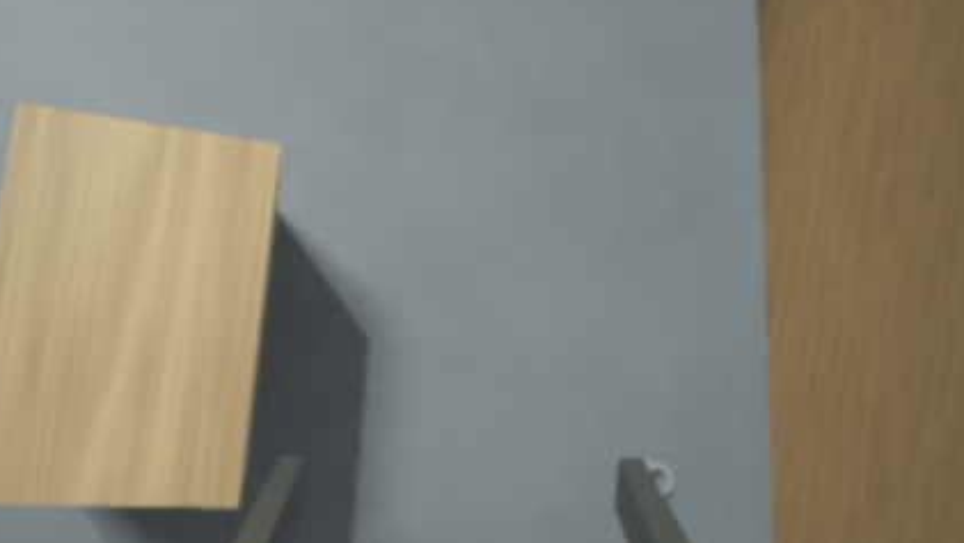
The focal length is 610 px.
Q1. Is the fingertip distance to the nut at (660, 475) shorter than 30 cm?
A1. Yes

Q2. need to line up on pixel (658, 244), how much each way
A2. 8.6 cm to the right, 2.8 cm up

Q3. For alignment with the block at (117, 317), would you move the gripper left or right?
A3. Left

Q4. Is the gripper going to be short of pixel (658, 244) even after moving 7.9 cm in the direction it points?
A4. Yes

